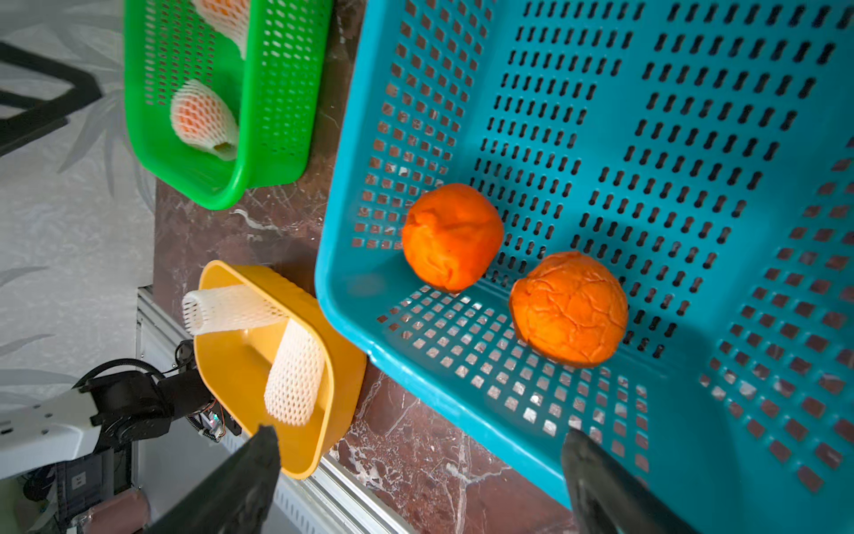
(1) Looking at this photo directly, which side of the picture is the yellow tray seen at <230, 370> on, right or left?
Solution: left
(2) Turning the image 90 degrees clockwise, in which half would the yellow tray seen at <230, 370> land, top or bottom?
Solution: top
